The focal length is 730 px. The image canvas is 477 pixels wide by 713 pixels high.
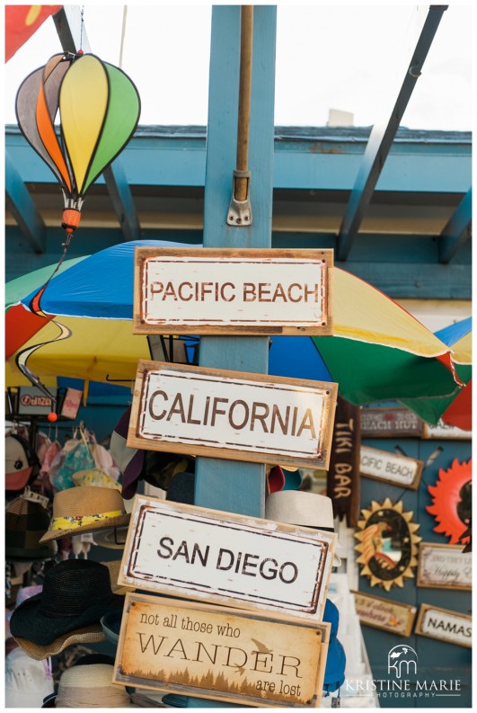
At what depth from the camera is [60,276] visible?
2.59 metres

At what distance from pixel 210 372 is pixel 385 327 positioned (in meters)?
0.96

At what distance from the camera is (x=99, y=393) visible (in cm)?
493

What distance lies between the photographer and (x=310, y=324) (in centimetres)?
188

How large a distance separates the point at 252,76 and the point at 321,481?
346 centimetres

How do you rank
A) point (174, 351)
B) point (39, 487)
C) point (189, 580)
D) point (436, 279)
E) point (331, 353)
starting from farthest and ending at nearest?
point (436, 279) → point (39, 487) → point (331, 353) → point (174, 351) → point (189, 580)

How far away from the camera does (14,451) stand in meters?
4.36

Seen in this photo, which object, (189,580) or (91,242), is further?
(91,242)

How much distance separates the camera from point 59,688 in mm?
2381

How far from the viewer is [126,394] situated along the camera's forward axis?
499cm

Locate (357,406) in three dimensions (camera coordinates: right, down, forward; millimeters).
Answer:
(804, 341, 4934)

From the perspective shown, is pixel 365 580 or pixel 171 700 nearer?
pixel 171 700

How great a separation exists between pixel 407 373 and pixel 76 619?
6.19ft

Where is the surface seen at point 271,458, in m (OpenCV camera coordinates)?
(0.08, 0.26, 1.85)

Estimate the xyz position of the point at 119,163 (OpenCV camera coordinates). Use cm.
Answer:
(-76, -123, 462)

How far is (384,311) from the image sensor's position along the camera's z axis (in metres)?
2.75

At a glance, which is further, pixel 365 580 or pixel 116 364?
pixel 365 580

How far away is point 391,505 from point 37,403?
2.48 meters

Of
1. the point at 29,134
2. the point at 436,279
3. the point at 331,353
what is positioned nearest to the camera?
the point at 29,134

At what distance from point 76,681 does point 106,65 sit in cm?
201

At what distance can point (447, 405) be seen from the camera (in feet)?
12.9

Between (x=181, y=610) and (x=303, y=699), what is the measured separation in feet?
1.21

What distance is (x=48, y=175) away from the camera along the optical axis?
4.87m
